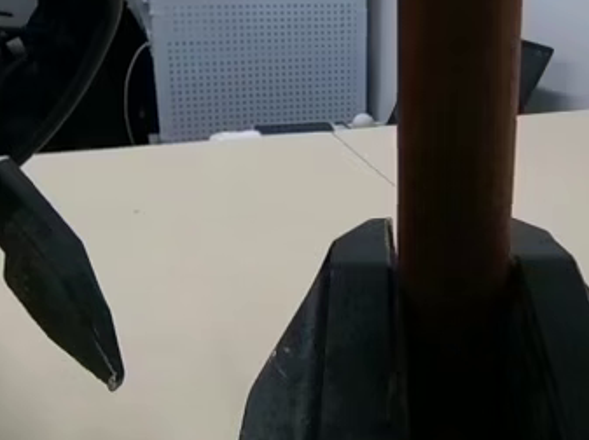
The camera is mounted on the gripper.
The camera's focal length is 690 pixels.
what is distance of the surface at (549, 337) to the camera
About 6.4 centimeters.
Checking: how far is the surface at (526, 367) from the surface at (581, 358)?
About 0.5 centimeters.
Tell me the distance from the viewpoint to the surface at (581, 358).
About 6.2 centimeters.
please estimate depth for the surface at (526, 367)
About 6.6 centimeters.
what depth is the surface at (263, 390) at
About 6.6 centimeters.
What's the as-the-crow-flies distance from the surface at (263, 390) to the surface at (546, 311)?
About 2.9 centimeters.
